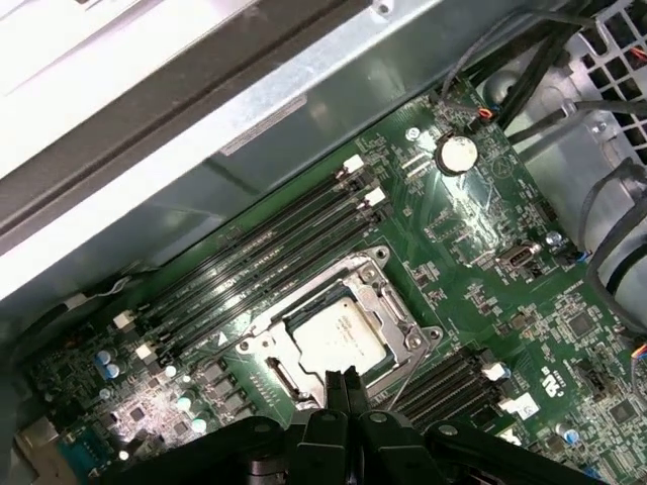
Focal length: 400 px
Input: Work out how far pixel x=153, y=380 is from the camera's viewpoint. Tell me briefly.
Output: Looks like 0.23 metres.
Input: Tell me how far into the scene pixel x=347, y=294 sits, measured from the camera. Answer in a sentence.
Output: It's 0.22 metres away.
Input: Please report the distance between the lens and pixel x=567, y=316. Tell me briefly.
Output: About 0.23 metres.
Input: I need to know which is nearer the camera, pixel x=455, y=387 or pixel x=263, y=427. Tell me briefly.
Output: Pixel x=263, y=427.
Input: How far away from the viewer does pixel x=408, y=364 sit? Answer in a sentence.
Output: The camera is 0.23 metres from pixel x=408, y=364.
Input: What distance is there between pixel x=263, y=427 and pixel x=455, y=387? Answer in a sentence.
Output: The distance is about 0.15 metres.
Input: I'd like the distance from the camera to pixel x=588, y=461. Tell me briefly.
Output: 0.24 metres.
